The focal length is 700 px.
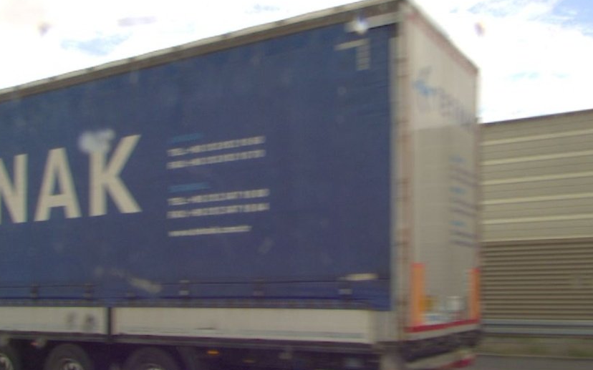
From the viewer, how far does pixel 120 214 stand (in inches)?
313

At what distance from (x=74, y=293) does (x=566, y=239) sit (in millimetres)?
13487

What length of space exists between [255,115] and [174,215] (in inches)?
54.5

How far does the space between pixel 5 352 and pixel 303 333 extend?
447 centimetres

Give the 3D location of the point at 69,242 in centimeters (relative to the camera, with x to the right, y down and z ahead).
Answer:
(-272, 66, 830)

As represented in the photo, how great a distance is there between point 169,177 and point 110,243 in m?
1.09

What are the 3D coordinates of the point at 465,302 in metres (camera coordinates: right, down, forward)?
(1.42, 0.96, 5.94)

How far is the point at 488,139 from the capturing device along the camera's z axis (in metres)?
6.01

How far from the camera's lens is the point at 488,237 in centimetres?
591

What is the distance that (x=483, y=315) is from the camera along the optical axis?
5899mm

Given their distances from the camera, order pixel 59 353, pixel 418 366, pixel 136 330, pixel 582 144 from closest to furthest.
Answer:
pixel 418 366 < pixel 136 330 < pixel 59 353 < pixel 582 144

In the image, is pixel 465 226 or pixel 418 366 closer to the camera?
pixel 465 226

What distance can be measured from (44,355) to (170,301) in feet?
6.92

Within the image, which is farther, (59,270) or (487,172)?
(59,270)

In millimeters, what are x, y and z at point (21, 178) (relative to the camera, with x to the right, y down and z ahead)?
(-3488, -73, 8848)

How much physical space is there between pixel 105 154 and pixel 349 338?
367 centimetres

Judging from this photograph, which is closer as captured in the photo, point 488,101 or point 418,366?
point 488,101

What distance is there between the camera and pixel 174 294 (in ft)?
24.4

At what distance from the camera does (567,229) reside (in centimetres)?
1788

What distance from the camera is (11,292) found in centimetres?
877

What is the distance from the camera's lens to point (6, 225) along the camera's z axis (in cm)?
891

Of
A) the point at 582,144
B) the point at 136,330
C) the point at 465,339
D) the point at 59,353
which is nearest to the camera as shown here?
the point at 465,339

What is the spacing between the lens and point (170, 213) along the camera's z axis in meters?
7.60
